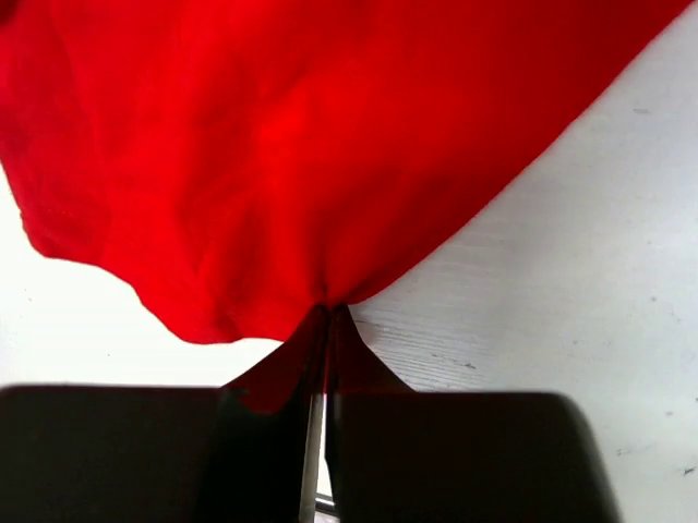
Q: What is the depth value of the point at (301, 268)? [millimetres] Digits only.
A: 134
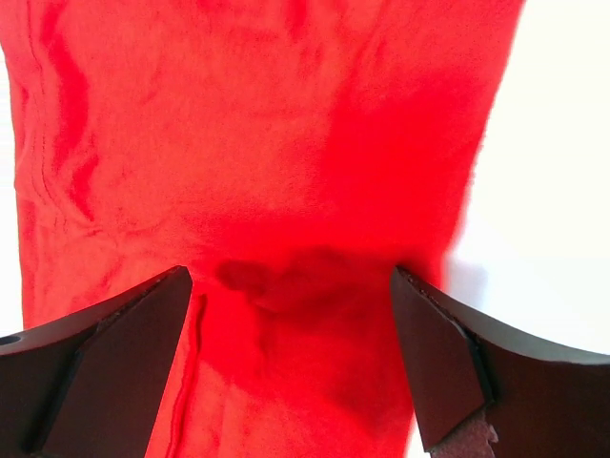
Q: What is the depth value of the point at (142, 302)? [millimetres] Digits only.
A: 106
